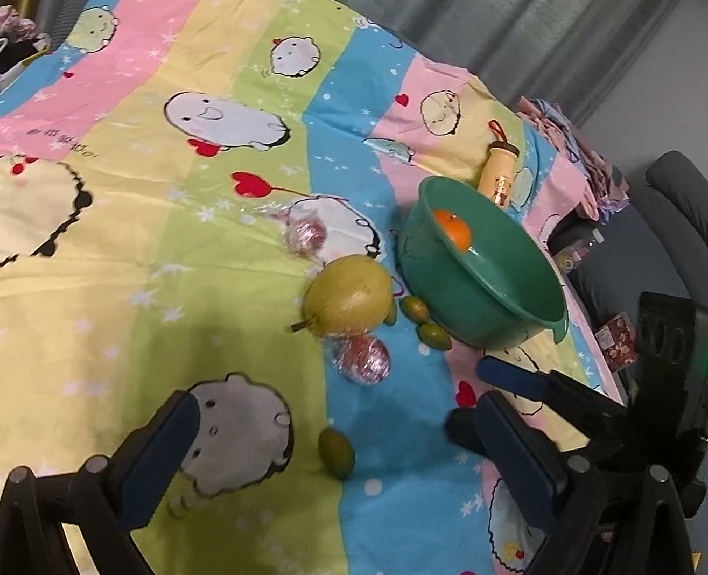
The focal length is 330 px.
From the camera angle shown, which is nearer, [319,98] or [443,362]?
[443,362]

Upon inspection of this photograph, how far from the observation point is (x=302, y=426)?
17.7 centimetres

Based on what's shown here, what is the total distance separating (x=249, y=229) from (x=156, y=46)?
37.5 centimetres

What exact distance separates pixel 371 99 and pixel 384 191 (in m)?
0.20

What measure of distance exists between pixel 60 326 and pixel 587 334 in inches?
33.31

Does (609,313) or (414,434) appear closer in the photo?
(414,434)

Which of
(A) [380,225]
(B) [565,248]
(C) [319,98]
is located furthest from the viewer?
(B) [565,248]

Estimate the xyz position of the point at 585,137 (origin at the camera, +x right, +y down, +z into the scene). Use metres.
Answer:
(1.077, -0.702, 1.135)

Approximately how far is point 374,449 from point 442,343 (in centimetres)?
11.8

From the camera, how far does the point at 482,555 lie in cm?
16.0

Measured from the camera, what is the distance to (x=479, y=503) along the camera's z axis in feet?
0.61

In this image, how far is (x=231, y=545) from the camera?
0.11 metres

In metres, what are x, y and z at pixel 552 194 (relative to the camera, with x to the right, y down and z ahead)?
(0.505, -0.239, 0.709)

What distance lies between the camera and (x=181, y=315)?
7.06 inches

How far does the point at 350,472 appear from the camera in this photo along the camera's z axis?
0.543ft

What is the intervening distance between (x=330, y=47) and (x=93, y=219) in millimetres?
432

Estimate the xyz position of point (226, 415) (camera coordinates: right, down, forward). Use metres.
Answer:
(-0.068, 0.068, 0.158)

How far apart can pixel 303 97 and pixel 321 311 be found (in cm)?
41.0

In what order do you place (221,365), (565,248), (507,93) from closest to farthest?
(221,365)
(565,248)
(507,93)

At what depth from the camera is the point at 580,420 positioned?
0.16 metres

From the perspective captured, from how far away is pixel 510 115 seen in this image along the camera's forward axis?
611mm

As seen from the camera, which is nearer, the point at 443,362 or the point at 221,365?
the point at 221,365

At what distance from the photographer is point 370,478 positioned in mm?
167
